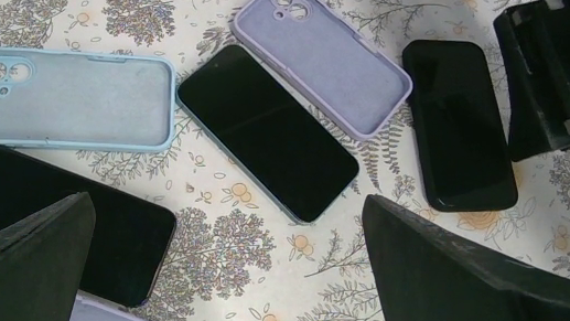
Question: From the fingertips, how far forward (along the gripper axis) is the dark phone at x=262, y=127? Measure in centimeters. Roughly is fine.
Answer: 17

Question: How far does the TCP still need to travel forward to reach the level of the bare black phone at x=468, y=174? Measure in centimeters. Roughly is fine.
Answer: 15

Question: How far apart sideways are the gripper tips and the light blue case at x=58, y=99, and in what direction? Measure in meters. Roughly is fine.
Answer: left: 0.13

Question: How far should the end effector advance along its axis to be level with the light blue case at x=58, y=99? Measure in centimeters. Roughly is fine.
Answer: 17

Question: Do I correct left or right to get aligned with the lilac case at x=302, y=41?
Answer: right

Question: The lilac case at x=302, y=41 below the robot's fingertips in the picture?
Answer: no

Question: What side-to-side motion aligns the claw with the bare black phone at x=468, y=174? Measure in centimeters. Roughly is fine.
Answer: right: 20

